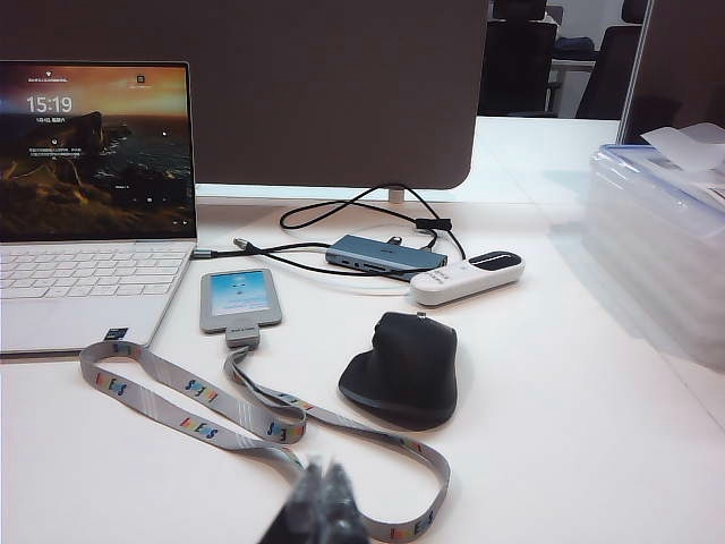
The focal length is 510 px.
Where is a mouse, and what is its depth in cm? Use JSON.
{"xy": [402, 367], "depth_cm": 34.2}
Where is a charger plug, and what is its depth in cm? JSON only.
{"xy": [240, 243], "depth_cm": 58.1}
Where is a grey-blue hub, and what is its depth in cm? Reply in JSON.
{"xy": [384, 256], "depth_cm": 53.7}
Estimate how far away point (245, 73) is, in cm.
66.2
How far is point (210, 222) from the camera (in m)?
0.654
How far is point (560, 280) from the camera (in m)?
0.531
